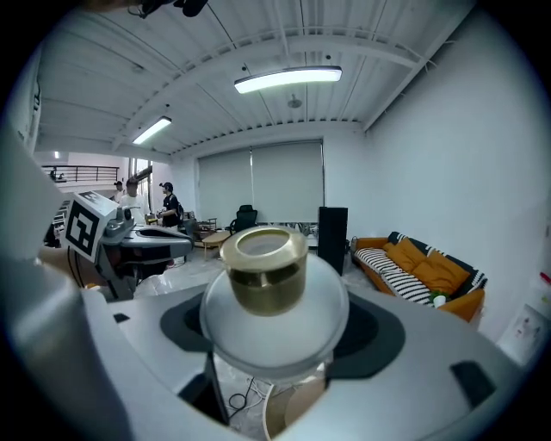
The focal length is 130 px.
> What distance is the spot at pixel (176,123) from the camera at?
197 cm
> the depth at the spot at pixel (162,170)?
372 cm
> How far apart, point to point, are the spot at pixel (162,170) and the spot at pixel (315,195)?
538 cm
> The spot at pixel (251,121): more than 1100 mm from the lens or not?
yes
